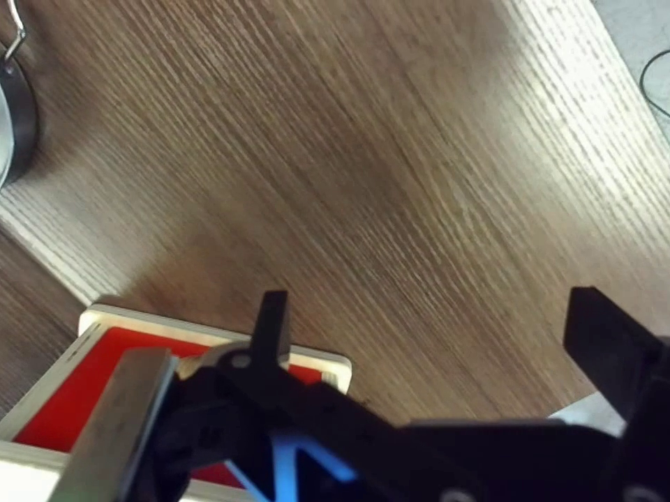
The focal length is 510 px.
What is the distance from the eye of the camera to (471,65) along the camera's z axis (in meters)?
0.23

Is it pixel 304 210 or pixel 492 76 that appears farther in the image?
pixel 304 210

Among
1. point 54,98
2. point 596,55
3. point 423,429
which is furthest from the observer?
point 54,98

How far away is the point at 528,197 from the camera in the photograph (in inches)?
9.67

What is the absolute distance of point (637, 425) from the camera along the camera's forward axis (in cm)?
8.3

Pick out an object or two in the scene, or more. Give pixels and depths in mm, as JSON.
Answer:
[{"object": "brown wood-grain bench", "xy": [386, 195], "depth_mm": 251}]

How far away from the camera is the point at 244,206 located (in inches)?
10.11

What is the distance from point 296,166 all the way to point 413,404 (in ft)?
0.50

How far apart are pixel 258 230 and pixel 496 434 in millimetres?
189

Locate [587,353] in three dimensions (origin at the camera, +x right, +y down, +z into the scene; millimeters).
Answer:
(71, 29, 143)

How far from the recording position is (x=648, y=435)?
81mm

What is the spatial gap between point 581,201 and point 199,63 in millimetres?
190

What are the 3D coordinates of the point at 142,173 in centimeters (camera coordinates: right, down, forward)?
(-9.5, -3.8, 25.5)

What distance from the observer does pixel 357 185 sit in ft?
0.82

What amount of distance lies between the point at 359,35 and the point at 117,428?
193mm

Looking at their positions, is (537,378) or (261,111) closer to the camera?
(261,111)

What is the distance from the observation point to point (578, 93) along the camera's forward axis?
0.744ft

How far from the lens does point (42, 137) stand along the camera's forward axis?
0.822ft
